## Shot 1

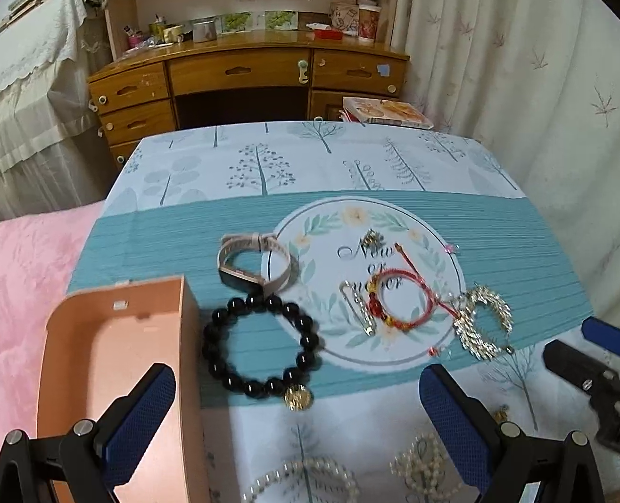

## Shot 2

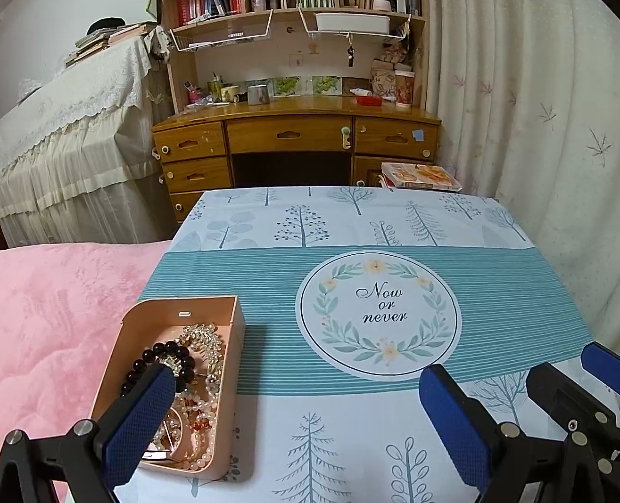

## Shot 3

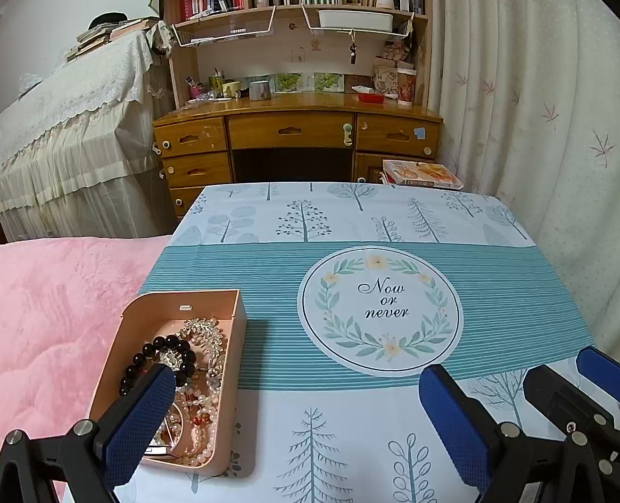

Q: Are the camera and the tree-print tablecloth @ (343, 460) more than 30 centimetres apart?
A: no
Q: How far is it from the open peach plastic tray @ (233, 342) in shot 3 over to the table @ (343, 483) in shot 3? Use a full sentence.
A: A straight line from the open peach plastic tray @ (233, 342) in shot 3 to the table @ (343, 483) in shot 3 would be 15.9 centimetres long.
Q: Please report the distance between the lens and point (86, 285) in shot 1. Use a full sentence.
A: The picture puts point (86, 285) in shot 1 at a depth of 23.7 centimetres.
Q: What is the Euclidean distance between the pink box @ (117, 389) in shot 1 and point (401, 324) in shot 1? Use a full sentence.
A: A straight line from the pink box @ (117, 389) in shot 1 to point (401, 324) in shot 1 would be 24.4 centimetres long.
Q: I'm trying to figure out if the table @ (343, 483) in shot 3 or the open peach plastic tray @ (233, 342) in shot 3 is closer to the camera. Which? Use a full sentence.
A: The table @ (343, 483) in shot 3 and the open peach plastic tray @ (233, 342) in shot 3 differ in depth, and the closer of them is the table.
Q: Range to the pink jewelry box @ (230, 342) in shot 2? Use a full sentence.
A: The distance from the camera to the pink jewelry box @ (230, 342) in shot 2 is 24.4 centimetres.
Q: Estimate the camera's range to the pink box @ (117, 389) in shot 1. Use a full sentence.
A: The camera's distance to the pink box @ (117, 389) in shot 1 comes out to 17.4 centimetres.
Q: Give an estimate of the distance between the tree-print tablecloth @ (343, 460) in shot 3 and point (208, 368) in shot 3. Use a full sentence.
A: The direct distance between the tree-print tablecloth @ (343, 460) in shot 3 and point (208, 368) in shot 3 works out to 15.5 centimetres.
